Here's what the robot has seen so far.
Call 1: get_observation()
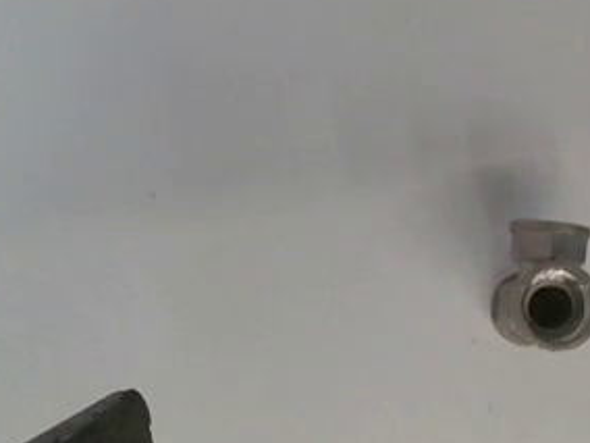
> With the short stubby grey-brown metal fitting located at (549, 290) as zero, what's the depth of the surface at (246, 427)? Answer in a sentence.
It's 0.046 m deeper.
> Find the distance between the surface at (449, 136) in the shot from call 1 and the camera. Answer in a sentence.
It's roughly 0.308 m from the lens.
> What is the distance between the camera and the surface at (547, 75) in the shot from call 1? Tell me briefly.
0.307 m from the camera.
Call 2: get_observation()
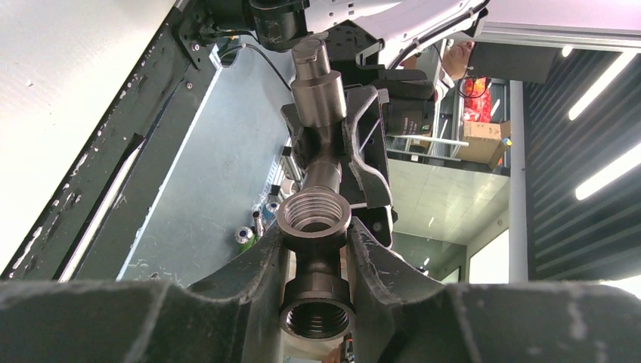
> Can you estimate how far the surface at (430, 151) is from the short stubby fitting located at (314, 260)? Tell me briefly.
Best guess: 4.520 m.
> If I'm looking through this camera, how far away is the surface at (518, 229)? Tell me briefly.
Approximately 4.060 m.
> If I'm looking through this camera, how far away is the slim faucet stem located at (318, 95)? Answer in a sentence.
I'd estimate 0.172 m.
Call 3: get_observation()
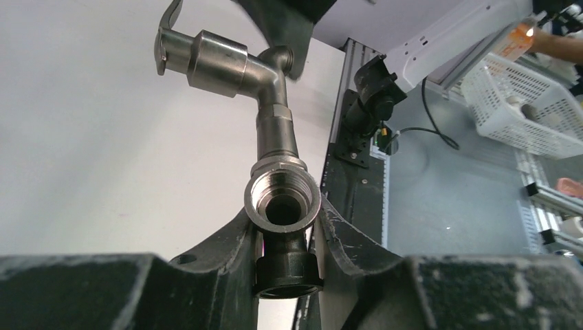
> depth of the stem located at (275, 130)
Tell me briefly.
Around 0.139 m.
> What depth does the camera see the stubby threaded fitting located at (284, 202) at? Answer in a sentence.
The depth is 0.123 m.
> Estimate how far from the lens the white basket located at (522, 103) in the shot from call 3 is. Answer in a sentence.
Its depth is about 0.898 m.
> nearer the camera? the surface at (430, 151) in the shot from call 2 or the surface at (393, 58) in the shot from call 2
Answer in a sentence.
The surface at (393, 58) in the shot from call 2 is closer.
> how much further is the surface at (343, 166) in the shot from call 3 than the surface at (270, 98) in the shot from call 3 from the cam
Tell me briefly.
By about 0.397 m.
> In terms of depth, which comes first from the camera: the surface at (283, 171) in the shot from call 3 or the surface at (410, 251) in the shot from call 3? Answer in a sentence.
The surface at (283, 171) in the shot from call 3 is nearer.
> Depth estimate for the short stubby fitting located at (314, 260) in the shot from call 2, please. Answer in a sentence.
I'd say 0.117 m.
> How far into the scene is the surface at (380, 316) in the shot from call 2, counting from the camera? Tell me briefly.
Estimated at 0.061 m.
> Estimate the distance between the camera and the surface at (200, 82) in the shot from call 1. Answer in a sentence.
The camera is 0.318 m from the surface at (200, 82) in the shot from call 1.
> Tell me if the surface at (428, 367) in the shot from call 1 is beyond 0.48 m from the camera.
no
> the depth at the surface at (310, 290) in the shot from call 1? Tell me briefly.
Close to 0.307 m.
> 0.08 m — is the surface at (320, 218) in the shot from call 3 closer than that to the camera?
no
